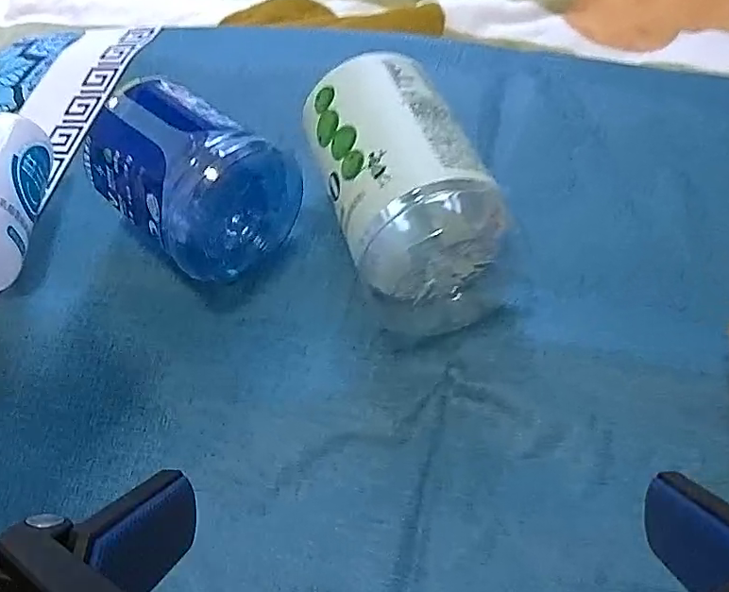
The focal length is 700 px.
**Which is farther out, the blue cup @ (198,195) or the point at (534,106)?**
The point at (534,106)

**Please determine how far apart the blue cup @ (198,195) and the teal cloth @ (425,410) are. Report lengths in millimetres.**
Approx. 121 mm

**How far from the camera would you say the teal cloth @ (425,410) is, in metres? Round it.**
Approx. 0.27 m

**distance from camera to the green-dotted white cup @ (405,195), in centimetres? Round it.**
Approx. 25 cm

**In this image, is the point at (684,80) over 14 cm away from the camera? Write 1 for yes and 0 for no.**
1

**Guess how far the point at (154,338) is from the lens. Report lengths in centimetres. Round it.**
Approx. 30 cm

